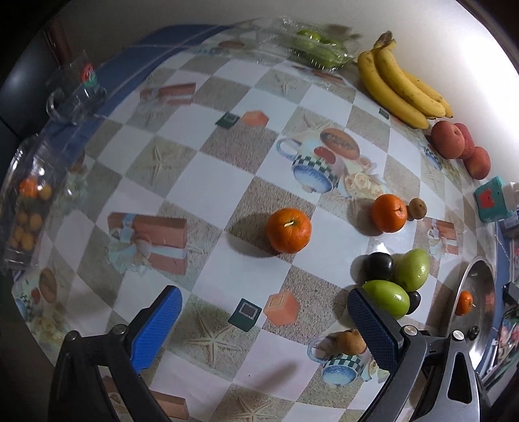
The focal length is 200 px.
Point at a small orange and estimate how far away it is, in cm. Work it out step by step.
Location: (287, 229)
Endpoints: (265, 228), (310, 233)
Size in the image = √((310 − 265)² + (233 − 228)²) = 45 px
Physical size ≈ 3.6 cm
Distance from the camera = focal length × physical size ÷ size in the image = 200 × 3.6 ÷ 45 = 16.0 cm
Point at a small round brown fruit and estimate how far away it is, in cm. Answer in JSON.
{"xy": [417, 208], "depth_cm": 18.0}
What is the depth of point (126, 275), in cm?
15.2
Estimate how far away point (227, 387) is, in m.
0.136
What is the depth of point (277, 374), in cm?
14.4
